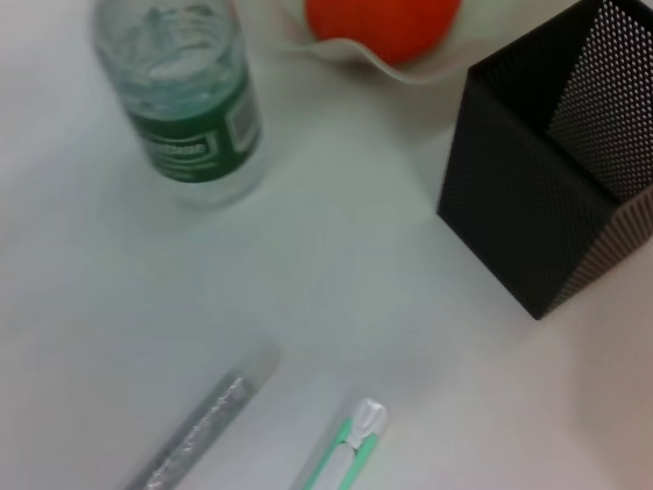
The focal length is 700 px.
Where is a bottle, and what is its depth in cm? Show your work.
Pixel: (178, 71)
Edge pixels: (106, 78), (245, 48)
Size in pixels = √((245 − 106)² + (78 − 48)²) = 142 px
Physical size ≈ 5.8 cm
Distance from the camera = focal length × physical size ÷ size in pixels = 700 × 5.8 ÷ 142 = 28.6 cm
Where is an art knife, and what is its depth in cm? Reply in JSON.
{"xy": [345, 456], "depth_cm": 29.8}
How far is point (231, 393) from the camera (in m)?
0.311
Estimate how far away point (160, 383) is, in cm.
32.1
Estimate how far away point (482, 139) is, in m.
0.269
